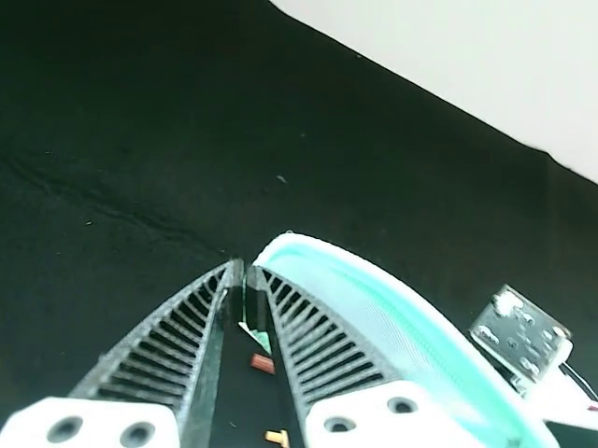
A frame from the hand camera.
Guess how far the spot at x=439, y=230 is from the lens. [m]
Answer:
Approx. 0.342m.
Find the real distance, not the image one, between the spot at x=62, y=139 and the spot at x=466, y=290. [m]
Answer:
Approx. 0.401m.
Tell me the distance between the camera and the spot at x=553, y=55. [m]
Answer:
Approx. 0.385m.
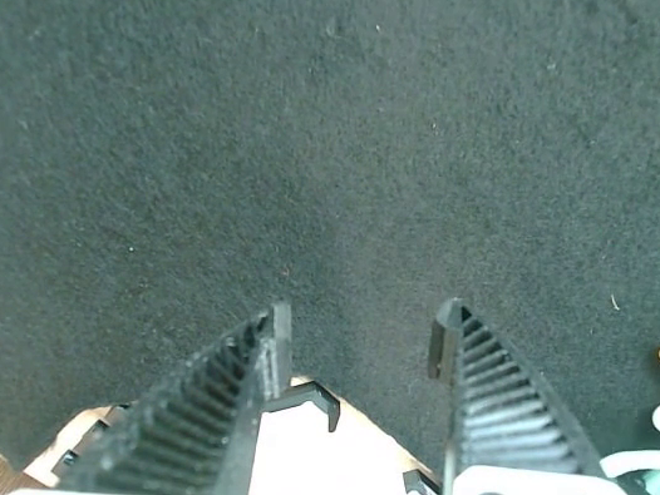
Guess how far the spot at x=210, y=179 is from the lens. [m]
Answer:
Approx. 0.205m.
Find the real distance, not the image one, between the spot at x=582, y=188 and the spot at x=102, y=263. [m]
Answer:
Approx. 0.172m.
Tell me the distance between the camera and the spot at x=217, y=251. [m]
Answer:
Approx. 0.211m.
